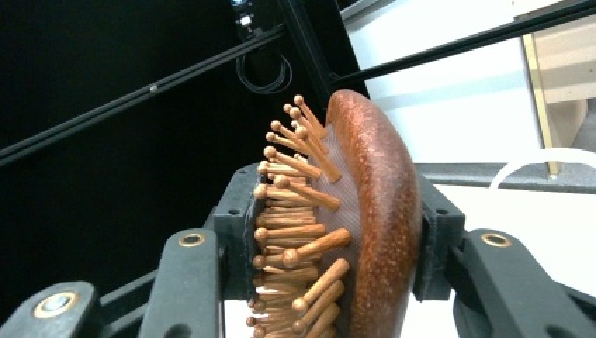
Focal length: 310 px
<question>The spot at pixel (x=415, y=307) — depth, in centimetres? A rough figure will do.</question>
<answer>approx. 32 cm</answer>
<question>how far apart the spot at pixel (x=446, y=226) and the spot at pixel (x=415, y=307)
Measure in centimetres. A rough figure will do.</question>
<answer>approx. 29 cm</answer>
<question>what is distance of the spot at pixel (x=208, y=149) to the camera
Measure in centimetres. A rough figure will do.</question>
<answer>approx. 132 cm</answer>
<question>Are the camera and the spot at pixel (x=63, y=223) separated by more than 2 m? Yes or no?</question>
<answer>no</answer>
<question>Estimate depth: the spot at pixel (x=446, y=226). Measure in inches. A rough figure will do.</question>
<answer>approx. 3 in</answer>
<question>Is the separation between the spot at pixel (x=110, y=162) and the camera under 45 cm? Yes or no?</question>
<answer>no</answer>
